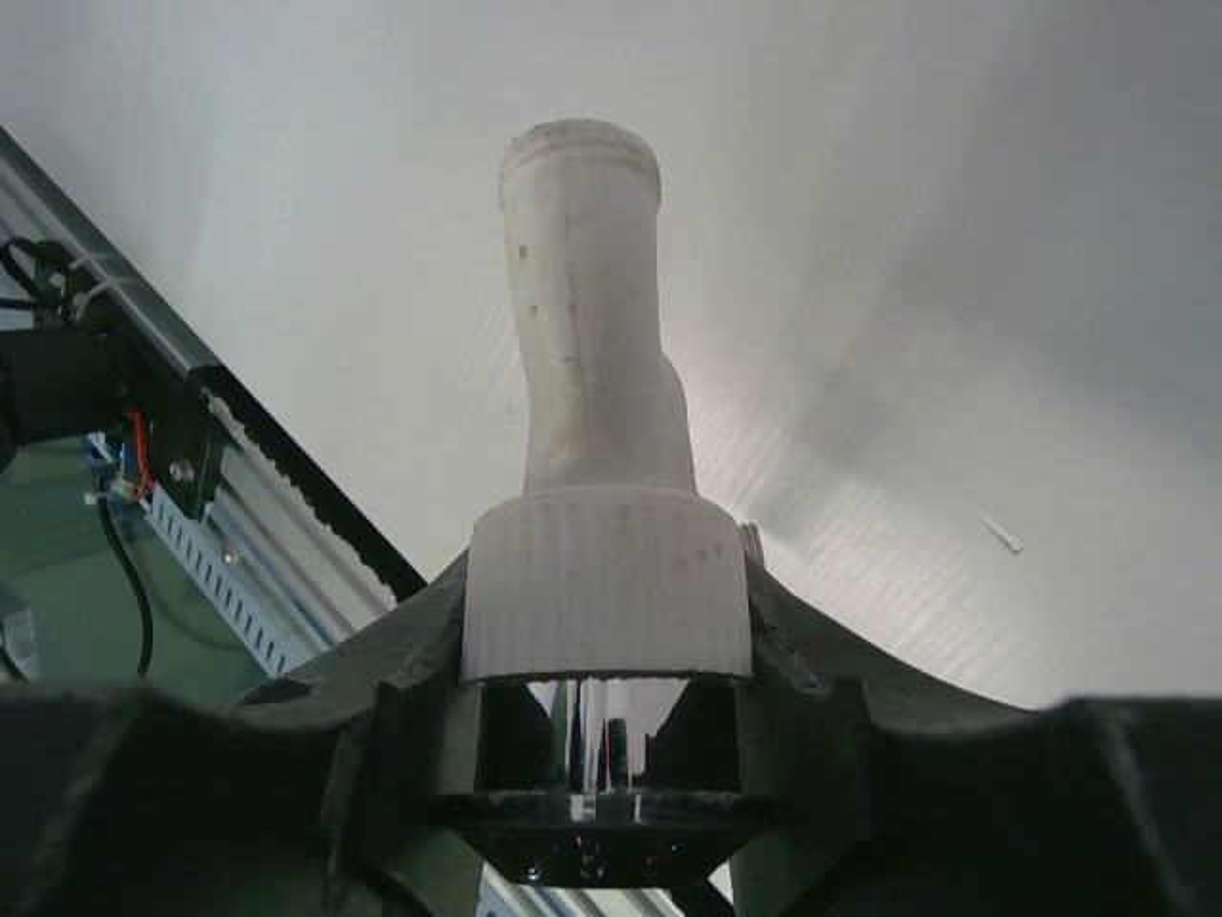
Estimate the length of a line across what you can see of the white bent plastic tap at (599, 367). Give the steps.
True size ≈ 6.6 cm
Endpoints: (595, 122), (606, 674)
Size in the image = √((606 − 595)² + (674 − 122)²) = 552 px
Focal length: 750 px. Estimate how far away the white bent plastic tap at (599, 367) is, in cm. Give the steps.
Distance = focal length × true size / size in the image = 750 × 6.6 / 552 = 9.0 cm
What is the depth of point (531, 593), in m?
0.084
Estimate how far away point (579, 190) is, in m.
0.090
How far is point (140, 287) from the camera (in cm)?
42.5
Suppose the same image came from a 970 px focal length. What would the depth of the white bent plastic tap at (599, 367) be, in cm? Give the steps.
Distance = focal length × true size / size in the image = 970 × 6.6 / 552 = 11.6 cm
